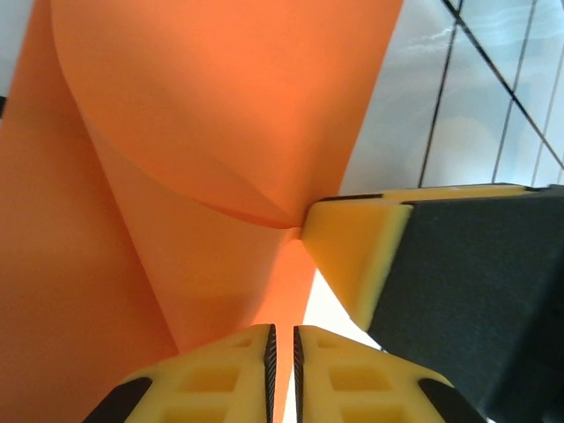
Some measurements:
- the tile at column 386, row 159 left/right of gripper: Right
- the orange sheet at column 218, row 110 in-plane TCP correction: Left by 1.7 centimeters, then up by 5.6 centimeters
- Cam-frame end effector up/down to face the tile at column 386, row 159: Up
